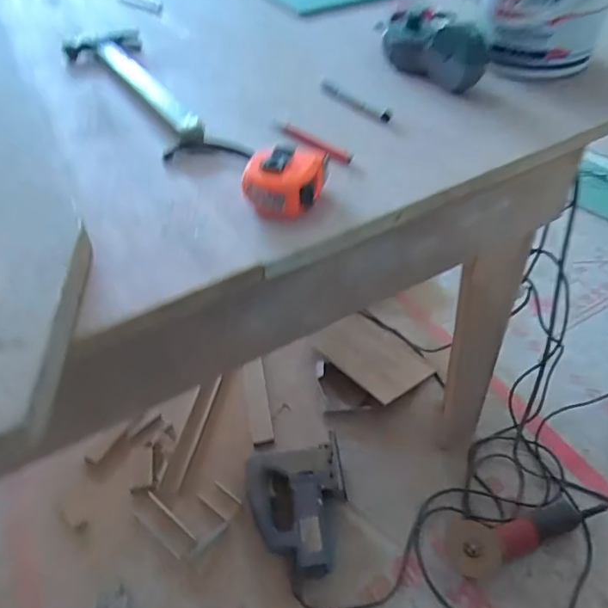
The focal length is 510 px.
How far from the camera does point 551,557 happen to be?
96.1 cm

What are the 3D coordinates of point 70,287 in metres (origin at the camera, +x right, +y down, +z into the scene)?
(-0.173, -0.012, 0.370)

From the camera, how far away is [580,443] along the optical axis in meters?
1.107

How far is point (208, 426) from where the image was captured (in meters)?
1.130

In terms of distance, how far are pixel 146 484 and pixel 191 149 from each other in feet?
2.579

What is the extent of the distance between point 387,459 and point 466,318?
15.59 inches

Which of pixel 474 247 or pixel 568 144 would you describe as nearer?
pixel 568 144

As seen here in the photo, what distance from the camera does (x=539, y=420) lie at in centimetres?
111.3

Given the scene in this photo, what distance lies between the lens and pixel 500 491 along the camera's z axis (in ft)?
3.380

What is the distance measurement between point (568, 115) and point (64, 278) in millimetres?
531

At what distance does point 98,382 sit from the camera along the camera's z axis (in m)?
0.446

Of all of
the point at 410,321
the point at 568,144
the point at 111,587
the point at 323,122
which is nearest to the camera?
the point at 568,144

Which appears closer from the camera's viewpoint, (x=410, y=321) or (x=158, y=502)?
(x=158, y=502)

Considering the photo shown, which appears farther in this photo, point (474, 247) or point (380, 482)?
point (380, 482)

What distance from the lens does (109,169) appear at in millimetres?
505

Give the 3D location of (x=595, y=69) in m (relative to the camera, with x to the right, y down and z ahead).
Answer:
(0.348, -0.281, 0.607)

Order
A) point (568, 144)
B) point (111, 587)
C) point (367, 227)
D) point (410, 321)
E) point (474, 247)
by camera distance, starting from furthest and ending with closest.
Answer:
point (410, 321) → point (111, 587) → point (474, 247) → point (568, 144) → point (367, 227)

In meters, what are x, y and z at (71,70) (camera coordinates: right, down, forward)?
(-0.337, -0.338, 0.724)

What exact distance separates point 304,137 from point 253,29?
278mm

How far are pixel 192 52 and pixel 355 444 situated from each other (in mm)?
789

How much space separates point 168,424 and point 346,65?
850 mm

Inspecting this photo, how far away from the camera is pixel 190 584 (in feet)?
3.100

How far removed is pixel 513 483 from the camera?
1037 mm
